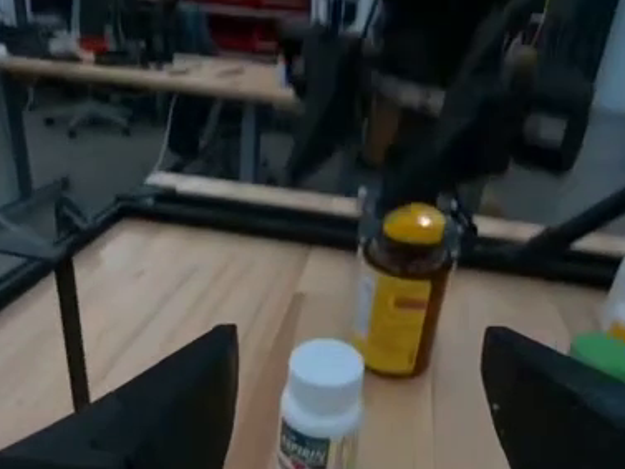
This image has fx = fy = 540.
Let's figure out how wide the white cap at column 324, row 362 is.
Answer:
Close to 4.1 cm.
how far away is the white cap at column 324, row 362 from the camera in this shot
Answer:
Somewhere near 31.0 cm.
